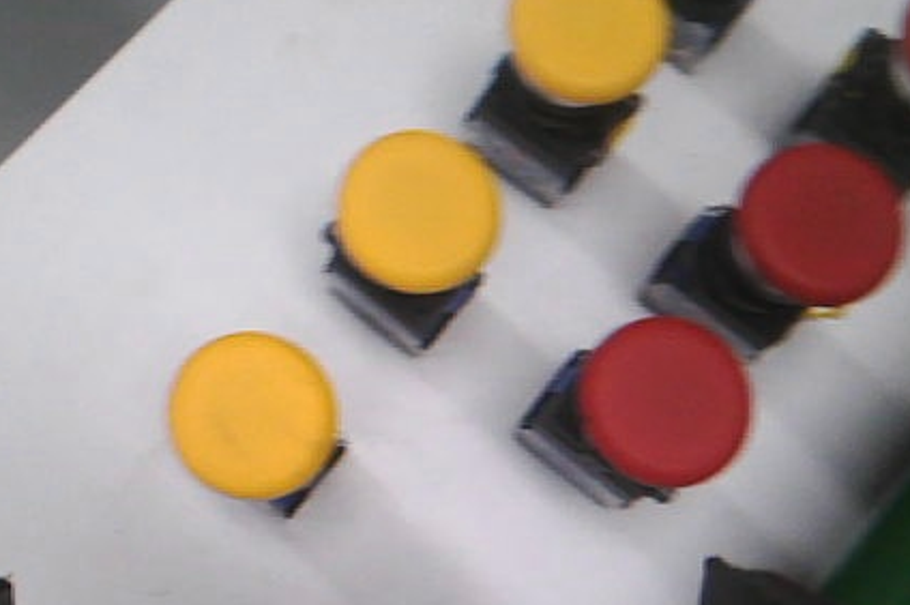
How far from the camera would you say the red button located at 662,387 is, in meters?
0.233 m, roughly.
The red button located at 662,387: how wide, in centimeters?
That'd be about 3.7 cm.
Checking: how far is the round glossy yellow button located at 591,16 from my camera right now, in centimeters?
Roughly 24.6 cm from the viewpoint.
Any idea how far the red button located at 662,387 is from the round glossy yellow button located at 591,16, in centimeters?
About 8.8 cm, straight-line.
